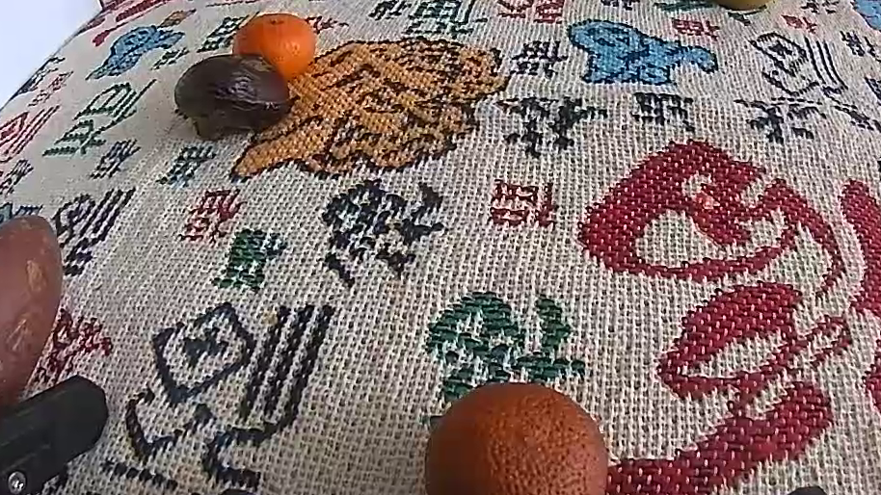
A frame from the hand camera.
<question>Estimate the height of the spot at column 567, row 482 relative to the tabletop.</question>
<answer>It's 2.2 centimeters up.</answer>
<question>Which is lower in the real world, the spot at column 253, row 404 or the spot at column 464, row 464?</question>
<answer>It's the spot at column 253, row 404.</answer>
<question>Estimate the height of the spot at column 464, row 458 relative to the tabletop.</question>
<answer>It's 2.4 centimeters up.</answer>
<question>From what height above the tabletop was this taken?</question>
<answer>The camera is at 11.1 centimeters.</answer>
